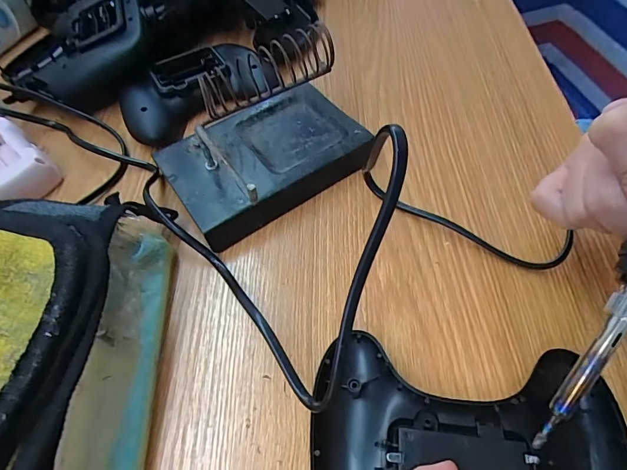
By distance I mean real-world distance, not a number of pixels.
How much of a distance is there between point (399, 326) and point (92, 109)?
0.30 meters

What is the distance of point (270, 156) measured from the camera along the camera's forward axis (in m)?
0.26

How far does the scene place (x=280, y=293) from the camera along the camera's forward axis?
0.720 feet

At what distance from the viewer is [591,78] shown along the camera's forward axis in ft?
4.43

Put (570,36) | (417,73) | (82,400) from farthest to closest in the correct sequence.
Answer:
1. (570,36)
2. (417,73)
3. (82,400)

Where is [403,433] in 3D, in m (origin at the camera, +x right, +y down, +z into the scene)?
(0.038, 0.083, 0.163)

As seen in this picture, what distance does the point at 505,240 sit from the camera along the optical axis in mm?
226

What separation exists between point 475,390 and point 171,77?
0.30 meters

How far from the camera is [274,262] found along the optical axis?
9.10 inches

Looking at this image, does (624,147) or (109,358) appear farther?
(109,358)

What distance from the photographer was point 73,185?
0.930 ft

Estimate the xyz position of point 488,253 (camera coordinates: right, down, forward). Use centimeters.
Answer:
(10.0, 1.1, 22.1)

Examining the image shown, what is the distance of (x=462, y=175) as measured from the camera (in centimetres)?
25.7

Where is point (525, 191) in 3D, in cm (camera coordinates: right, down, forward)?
(13.6, -2.8, 24.9)

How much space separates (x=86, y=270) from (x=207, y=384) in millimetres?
80

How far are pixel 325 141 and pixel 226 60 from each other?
0.403 ft

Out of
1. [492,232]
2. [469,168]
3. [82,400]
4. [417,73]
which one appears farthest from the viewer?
[417,73]

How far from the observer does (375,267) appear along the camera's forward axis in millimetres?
223

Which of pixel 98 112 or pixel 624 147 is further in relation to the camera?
pixel 98 112

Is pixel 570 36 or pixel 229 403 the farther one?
pixel 570 36

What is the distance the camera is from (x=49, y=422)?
143 millimetres

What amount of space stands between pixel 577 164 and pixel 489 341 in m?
0.09

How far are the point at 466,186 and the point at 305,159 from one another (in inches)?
4.15
